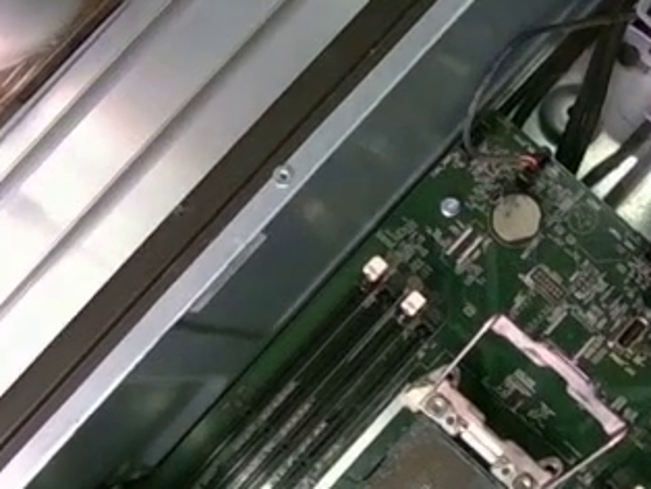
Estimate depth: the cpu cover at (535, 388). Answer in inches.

Estimated at 13 inches.

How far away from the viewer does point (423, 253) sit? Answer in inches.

Somewhere near 13 inches.

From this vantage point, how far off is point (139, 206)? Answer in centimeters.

I'd say 39 centimeters.

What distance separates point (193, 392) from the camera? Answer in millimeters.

About 325 millimeters.

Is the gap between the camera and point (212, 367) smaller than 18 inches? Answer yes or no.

yes

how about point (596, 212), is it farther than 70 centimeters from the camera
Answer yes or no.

no

